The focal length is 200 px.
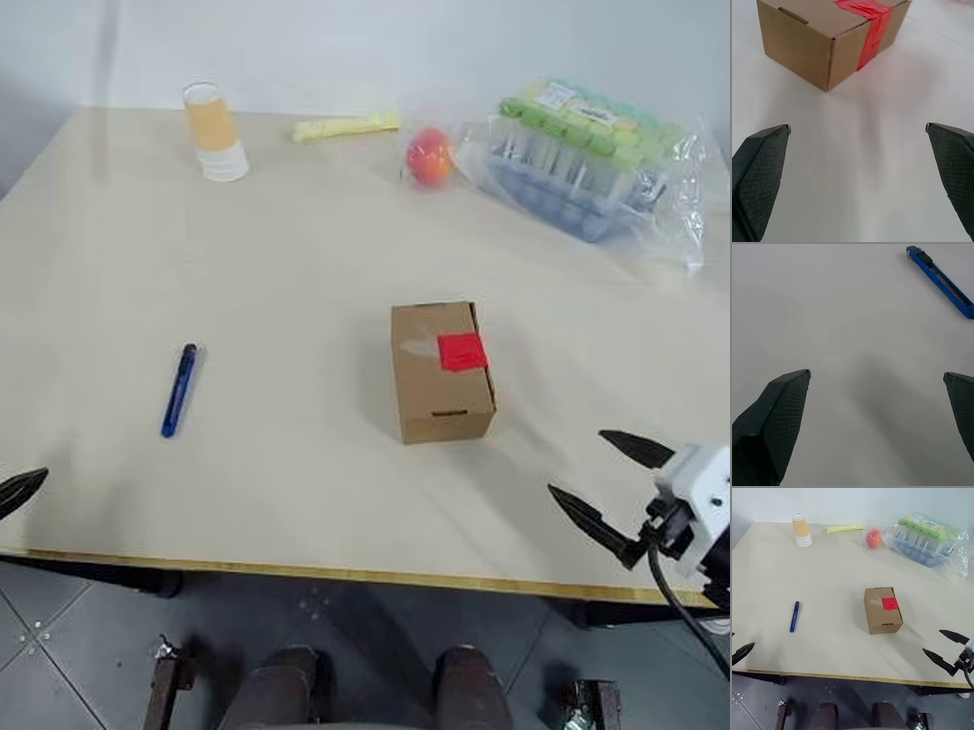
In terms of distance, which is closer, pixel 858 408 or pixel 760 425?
pixel 760 425

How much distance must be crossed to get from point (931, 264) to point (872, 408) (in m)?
0.15

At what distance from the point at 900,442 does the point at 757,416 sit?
8.5cm

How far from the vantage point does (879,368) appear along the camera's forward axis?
0.469ft

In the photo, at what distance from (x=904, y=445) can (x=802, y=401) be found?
0.07 m

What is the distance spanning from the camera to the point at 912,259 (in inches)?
8.07

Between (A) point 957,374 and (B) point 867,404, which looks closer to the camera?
(A) point 957,374

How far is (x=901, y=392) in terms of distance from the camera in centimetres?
13.1

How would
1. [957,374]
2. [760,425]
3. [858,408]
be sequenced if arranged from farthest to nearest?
[858,408], [957,374], [760,425]

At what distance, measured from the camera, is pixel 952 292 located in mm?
170

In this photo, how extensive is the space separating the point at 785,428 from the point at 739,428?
0.02 m

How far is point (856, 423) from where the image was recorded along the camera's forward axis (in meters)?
0.12

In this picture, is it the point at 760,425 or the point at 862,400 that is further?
the point at 862,400

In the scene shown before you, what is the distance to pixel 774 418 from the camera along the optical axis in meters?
0.06

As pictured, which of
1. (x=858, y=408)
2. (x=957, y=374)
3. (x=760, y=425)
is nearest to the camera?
(x=760, y=425)

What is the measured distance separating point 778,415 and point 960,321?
6.02 inches

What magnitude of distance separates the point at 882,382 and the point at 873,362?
17 millimetres

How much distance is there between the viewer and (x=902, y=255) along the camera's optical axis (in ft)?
0.69

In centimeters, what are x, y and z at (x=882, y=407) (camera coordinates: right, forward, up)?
(1.9, 12.9, -2.8)

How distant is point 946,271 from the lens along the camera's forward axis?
0.19 metres

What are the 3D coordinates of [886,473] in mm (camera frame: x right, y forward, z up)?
(19, 108, -60)

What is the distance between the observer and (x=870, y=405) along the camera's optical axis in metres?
0.13

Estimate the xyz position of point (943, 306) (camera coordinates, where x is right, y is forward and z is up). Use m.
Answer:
(0.079, 0.167, 0.051)
